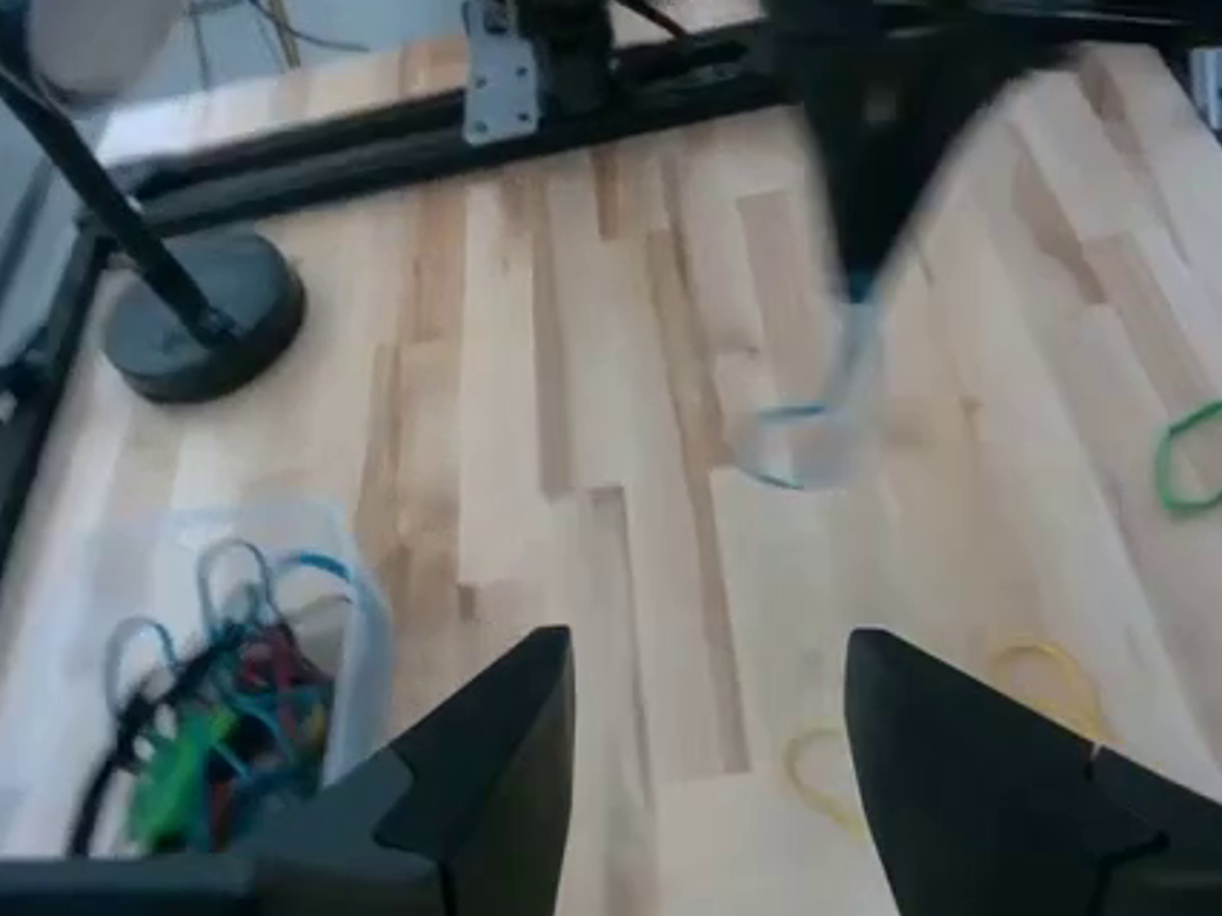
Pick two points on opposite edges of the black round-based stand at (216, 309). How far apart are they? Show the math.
Actual span: about 12.5 cm
Endpoints: (135, 390), (277, 249)
Apparent span = sqrt((277 - 135)^2 + (390 - 249)^2) = 200 px
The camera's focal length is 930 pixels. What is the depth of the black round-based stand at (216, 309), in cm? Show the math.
Depth = focal length * actual span / apparent span = 930 * 12.5 / 200 = 58.1 cm
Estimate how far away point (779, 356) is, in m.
0.502
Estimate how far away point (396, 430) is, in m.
0.526
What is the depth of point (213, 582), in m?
0.497
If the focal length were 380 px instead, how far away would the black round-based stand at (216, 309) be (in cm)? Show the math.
Depth = focal length * actual span / apparent span = 380 * 12.5 / 200 = 23.8 cm
